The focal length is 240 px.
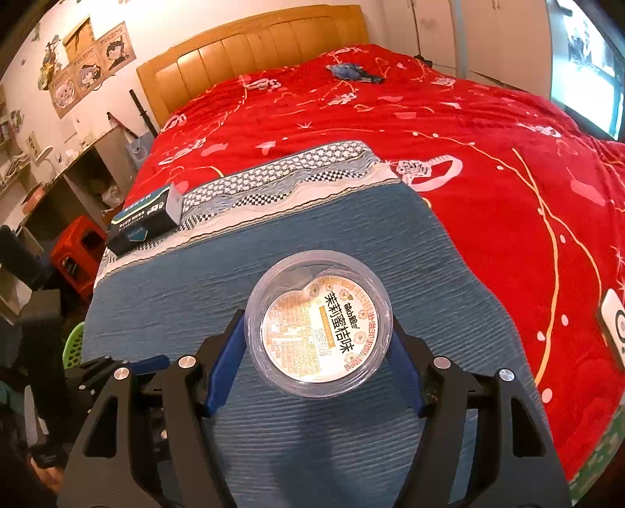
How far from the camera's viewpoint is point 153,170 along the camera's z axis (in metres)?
0.637

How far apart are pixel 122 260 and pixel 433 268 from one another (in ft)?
1.667

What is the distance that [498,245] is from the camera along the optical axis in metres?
0.218

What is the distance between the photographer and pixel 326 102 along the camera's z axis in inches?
27.50

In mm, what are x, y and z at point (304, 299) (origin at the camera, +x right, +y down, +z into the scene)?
(-4, 21, 109)

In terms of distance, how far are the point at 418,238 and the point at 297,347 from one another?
200 millimetres

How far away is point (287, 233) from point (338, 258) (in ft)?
0.619

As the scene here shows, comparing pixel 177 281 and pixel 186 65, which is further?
pixel 186 65

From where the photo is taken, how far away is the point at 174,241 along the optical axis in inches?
13.68

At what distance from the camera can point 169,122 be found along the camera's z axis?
3.692ft

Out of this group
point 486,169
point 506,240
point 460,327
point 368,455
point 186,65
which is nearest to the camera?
point 368,455

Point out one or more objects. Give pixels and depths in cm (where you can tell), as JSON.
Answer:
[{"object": "red crate", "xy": [78, 250]}, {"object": "clear plastic cup", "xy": [318, 324]}, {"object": "red quilt", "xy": [468, 156], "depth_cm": 34.3}, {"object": "blue toy", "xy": [351, 72], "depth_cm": 92.8}, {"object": "wooden headboard", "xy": [254, 50], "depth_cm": 120.9}, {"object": "mat", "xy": [195, 281], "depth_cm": 27.2}]

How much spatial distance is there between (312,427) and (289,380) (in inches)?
3.13

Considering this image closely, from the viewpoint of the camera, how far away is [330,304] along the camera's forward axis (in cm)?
10.5

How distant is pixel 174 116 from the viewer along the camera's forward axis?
1130mm

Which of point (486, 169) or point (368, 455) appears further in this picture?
point (486, 169)

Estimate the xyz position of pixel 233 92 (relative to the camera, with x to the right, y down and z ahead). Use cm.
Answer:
(-46.3, -91.4, 109.7)

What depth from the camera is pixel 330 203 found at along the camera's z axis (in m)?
0.319
